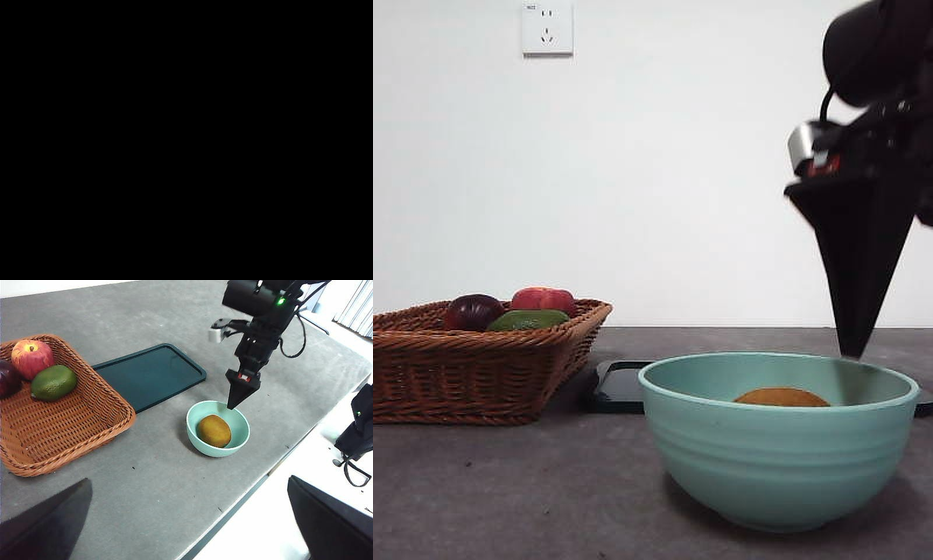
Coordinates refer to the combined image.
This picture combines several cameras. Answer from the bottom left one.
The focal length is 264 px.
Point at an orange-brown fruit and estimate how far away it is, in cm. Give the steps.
Location: (215, 430)
Edges: (202, 419), (226, 443)
Size in pixels = √((226 - 202)² + (443 - 419)²) = 34 px
Real size ≈ 6.6 cm
Depth = focal length × real size / size in pixels = 264 × 6.6 / 34 = 51.2 cm
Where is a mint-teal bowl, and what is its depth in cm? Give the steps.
Location: (195, 433)
Edges: (186, 429), (249, 429)
Size in pixels = 249 - 186 = 63 px
Real size ≈ 11.9 cm
Depth = focal length × real size / size in pixels = 264 × 11.9 / 63 = 49.9 cm
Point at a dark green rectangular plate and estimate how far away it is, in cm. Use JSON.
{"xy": [148, 374], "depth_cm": 61.4}
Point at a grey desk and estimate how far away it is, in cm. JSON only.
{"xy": [158, 473], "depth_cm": 44.7}
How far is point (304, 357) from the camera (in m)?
0.833
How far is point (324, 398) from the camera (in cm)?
70.7
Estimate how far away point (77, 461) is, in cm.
43.0
